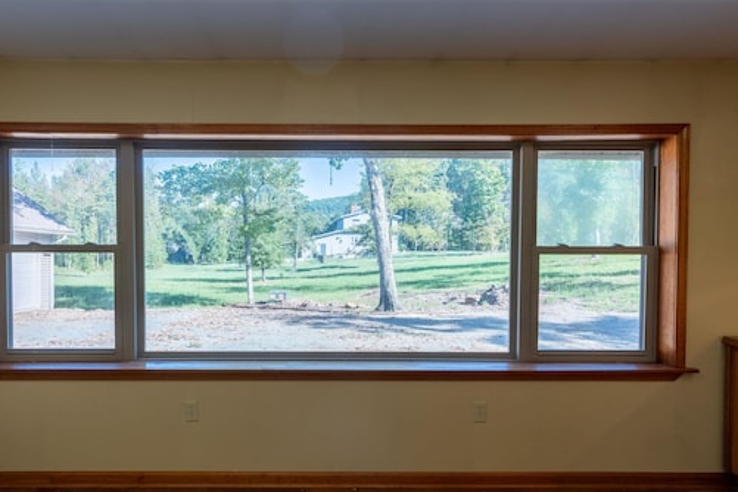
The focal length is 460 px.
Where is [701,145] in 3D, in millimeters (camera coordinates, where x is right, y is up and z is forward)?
(1832, 553, 2719)

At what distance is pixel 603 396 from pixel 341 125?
6.93ft

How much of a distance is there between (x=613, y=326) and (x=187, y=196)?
105 inches

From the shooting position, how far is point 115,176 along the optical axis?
8.55 feet

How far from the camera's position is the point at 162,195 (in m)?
2.67

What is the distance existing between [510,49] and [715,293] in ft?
5.83

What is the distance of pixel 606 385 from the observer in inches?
105

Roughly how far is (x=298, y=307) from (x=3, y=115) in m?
1.96

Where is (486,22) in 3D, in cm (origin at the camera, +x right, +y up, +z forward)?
(53, 102, 218)

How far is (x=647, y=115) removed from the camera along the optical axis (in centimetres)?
270

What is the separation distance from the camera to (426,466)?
101 inches

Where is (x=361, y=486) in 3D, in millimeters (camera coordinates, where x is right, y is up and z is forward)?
(-45, -1345, 2516)

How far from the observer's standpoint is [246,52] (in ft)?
7.95

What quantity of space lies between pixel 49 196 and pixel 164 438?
61.5 inches

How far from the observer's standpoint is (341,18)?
2.09 meters

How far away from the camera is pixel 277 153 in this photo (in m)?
2.73

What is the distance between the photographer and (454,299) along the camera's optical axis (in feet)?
9.33

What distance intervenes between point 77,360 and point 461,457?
2288 mm

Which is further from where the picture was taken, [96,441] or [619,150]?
[619,150]
